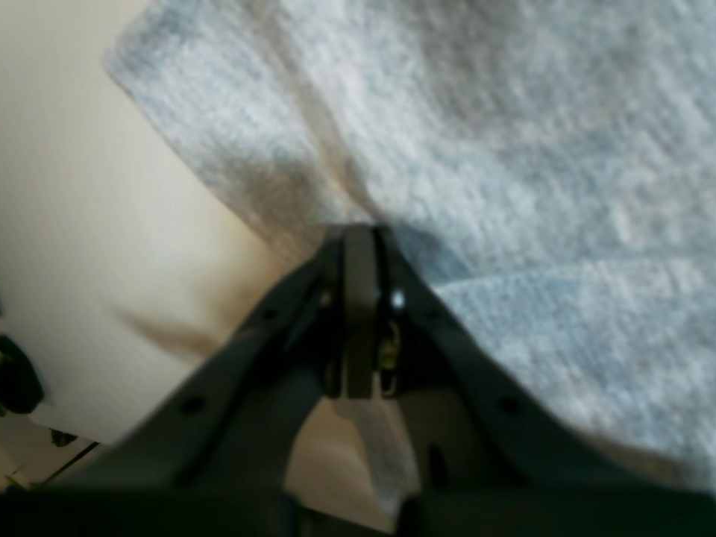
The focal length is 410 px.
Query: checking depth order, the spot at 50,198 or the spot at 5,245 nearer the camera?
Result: Closer: the spot at 50,198
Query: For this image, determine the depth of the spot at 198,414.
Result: Estimated at 62 mm.
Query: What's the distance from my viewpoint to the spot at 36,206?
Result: Its depth is about 234 mm.
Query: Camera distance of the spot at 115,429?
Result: Somewhere near 402 mm.
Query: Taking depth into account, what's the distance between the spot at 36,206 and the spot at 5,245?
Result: It's about 105 mm.
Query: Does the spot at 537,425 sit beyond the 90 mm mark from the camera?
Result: No.
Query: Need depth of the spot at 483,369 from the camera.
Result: It's 73 mm away.
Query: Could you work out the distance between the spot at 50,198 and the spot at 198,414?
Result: About 221 mm apart.
